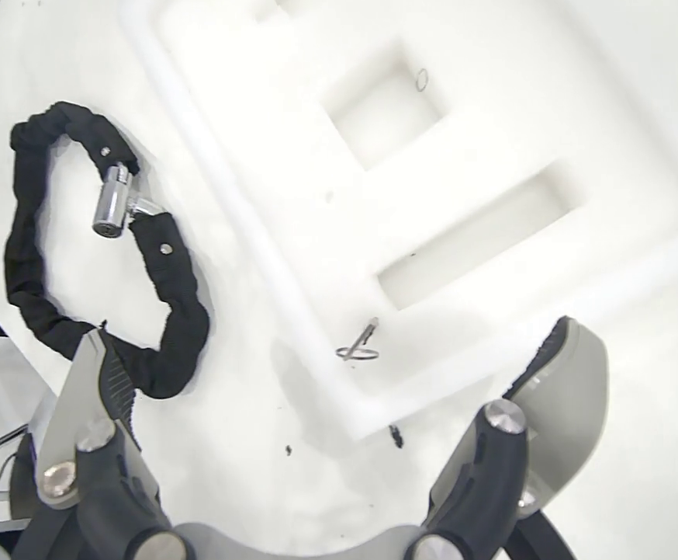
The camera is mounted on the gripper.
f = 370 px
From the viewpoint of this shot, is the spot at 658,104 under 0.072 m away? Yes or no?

no

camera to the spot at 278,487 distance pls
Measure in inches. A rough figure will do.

roughly 10 in

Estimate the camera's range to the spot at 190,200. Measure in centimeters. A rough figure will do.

roughly 27 cm

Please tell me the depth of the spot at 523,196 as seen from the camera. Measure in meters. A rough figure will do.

roughly 0.19 m

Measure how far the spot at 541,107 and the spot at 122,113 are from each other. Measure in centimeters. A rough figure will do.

roughly 29 cm

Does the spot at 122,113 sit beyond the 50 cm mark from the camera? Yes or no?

no

